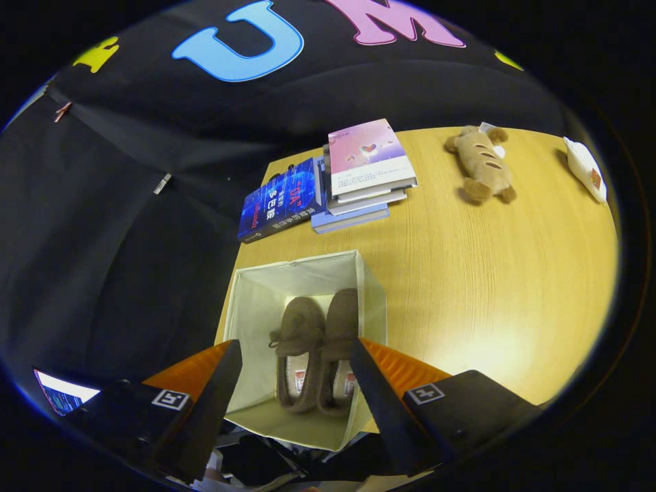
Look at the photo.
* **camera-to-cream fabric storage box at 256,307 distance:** 33 centimeters
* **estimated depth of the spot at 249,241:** 58 centimeters
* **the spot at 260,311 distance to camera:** 34 centimeters
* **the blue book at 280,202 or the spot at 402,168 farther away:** the blue book at 280,202
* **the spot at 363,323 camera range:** 21 centimeters
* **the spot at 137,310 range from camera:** 58 centimeters
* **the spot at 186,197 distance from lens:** 82 centimeters
